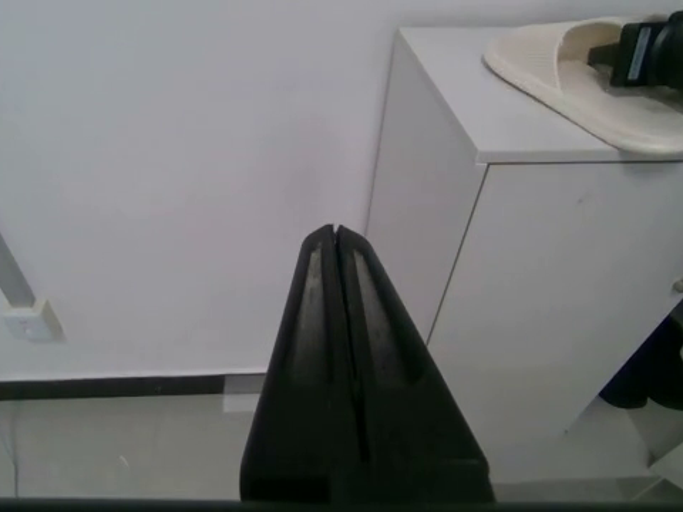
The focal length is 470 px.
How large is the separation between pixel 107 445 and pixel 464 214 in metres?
0.827

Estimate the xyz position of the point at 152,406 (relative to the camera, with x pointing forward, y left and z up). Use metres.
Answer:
(0.899, 0.380, -0.302)

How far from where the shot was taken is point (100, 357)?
822mm

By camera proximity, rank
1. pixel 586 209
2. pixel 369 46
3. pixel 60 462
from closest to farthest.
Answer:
pixel 586 209 < pixel 369 46 < pixel 60 462

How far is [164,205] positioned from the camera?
61.2 centimetres

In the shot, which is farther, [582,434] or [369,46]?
[582,434]

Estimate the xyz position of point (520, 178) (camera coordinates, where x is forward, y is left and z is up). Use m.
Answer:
(0.311, -0.113, 0.050)

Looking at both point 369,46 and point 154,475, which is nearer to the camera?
point 369,46

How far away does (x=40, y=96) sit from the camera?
49.2 cm

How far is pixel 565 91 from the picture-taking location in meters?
0.355

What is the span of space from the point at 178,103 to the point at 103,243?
10.01 inches

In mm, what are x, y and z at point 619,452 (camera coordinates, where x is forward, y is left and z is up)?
(814, -459, -329)

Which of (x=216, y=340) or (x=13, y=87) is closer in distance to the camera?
(x=13, y=87)

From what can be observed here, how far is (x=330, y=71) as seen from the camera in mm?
524

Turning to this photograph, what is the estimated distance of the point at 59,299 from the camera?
70.6 centimetres

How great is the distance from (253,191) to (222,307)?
245 millimetres

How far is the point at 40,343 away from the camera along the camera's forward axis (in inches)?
30.41

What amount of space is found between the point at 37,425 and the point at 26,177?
55.5 centimetres

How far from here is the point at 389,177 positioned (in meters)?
0.544

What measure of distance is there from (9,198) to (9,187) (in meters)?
0.019

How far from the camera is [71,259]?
0.654m

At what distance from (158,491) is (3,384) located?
0.378 metres

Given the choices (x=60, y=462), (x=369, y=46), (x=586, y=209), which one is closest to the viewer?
(x=586, y=209)
